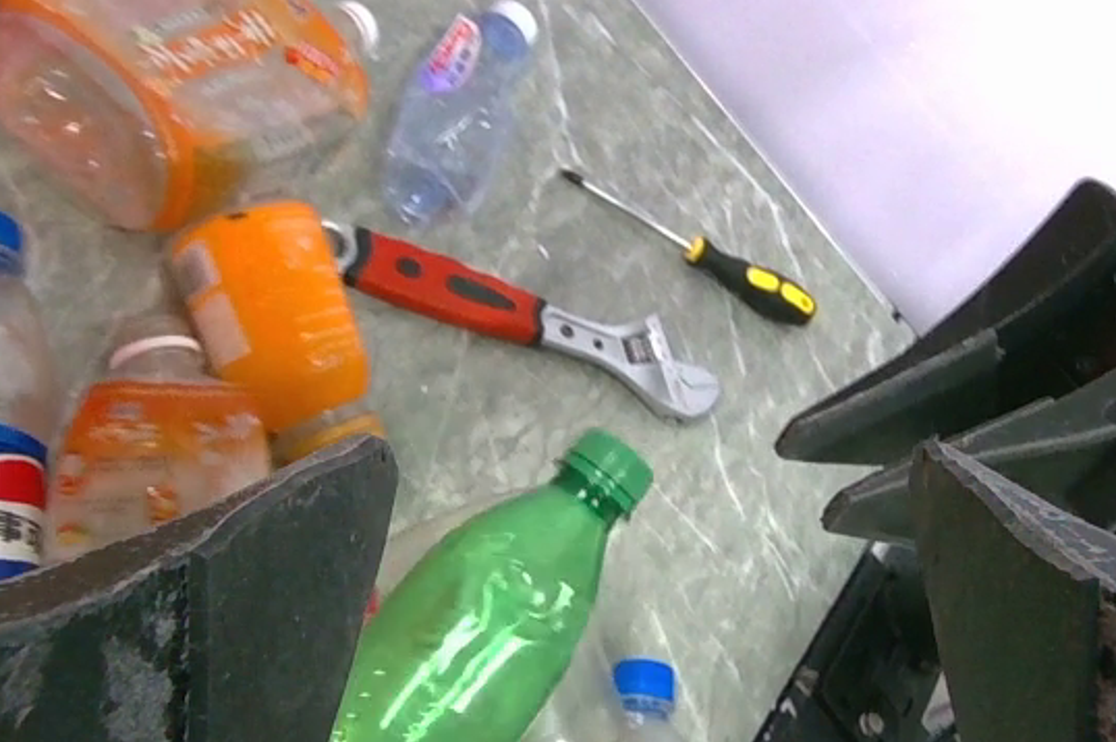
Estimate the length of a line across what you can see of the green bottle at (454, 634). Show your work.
Actual size ~ 5.8 cm
Opposite edges: (390, 592), (547, 696)
Size in pixels = sqrt((547 - 390)**2 + (696 - 592)**2) = 188 px
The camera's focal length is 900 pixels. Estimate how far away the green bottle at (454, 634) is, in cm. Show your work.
Distance from the camera = focal length * actual size / size in pixels = 900 * 5.8 / 188 = 27.8 cm
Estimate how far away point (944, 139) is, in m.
0.708
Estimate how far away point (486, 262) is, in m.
0.512
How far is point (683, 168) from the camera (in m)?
0.663
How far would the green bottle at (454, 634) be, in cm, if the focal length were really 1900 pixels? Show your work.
Distance from the camera = focal length * actual size / size in pixels = 1900 * 5.8 / 188 = 58.6 cm
